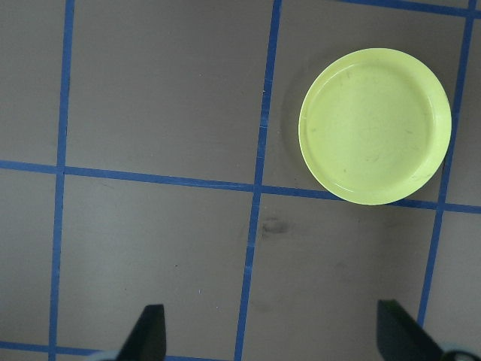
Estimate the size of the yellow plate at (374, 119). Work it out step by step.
Physical span ~ 18.6 cm
Edge pixels: (374, 48), (374, 204)
Apparent span = 204 - 48 = 156 px
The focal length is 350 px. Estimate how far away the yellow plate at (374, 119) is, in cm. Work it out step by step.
Distance from the camera = focal length * physical span / apparent span = 350 * 18.6 / 156 = 41.7 cm
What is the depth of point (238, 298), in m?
0.46
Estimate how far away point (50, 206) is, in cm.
43.3
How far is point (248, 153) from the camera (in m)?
0.43
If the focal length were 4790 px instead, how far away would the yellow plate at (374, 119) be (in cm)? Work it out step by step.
Distance from the camera = focal length * physical span / apparent span = 4790 * 18.6 / 156 = 571.1 cm
